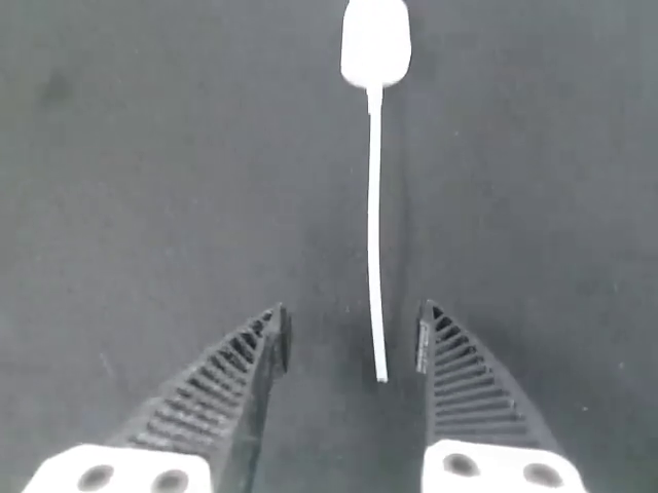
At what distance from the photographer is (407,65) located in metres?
0.16

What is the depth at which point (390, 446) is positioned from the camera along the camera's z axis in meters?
0.14

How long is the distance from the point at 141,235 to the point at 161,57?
2.52 inches

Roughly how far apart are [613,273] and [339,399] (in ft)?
0.30

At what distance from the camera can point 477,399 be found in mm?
95

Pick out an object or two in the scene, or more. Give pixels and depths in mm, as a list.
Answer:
- counter (124, 154): 156 mm

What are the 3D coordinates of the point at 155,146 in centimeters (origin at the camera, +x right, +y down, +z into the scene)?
(-5.6, -3.2, 15.7)

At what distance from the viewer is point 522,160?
0.499 ft

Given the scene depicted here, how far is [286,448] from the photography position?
0.14 metres

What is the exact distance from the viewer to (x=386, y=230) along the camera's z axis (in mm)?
149

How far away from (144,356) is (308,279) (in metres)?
0.06

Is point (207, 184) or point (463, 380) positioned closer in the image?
point (463, 380)

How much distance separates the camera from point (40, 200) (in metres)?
0.15

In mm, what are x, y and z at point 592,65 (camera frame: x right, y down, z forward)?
(91, -59, 158)

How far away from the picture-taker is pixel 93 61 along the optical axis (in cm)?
16.4

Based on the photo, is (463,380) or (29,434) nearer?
(463,380)
